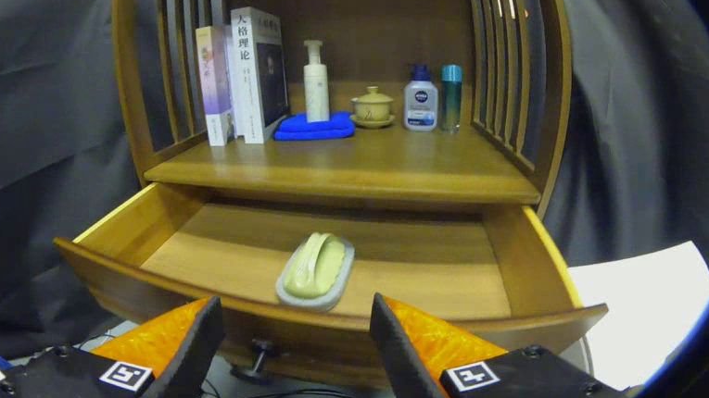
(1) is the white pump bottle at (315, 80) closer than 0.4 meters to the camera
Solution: No.
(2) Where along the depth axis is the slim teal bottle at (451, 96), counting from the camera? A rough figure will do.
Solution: Maybe 0.51 meters.
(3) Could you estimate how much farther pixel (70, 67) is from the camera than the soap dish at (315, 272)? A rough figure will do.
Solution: 0.20 meters farther.
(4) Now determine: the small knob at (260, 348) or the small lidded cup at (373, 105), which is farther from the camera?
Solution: The small lidded cup, I'd say.
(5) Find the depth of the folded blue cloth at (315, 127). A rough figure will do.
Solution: I'd say 0.50 meters.
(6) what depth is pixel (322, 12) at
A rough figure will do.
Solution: Somewhere near 0.52 meters.
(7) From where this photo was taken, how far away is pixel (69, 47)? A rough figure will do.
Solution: 0.50 meters from the camera.
